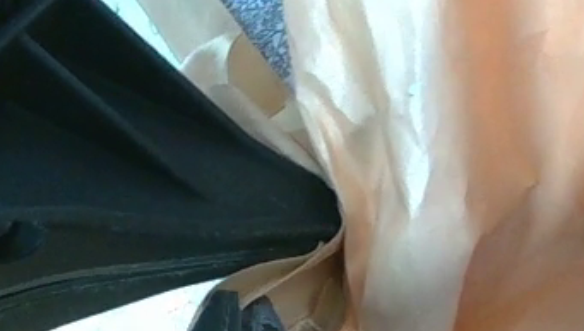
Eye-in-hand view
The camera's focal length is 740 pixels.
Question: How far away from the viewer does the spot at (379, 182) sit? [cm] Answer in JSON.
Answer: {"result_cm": 15.7}

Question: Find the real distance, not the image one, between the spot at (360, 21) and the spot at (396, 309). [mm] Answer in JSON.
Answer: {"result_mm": 60}

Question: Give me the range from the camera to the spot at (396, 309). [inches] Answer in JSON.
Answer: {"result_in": 6.1}

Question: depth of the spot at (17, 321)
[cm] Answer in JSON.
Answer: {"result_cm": 12.9}

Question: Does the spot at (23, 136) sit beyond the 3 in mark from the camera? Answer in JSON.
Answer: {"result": true}

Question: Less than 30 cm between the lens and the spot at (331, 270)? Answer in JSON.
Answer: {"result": true}

